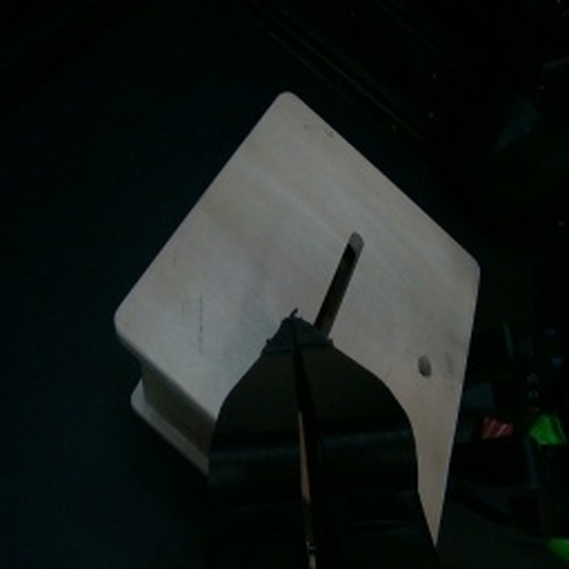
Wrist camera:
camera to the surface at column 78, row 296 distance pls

25 cm

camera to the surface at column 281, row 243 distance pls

15 cm

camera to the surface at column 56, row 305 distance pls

24 cm

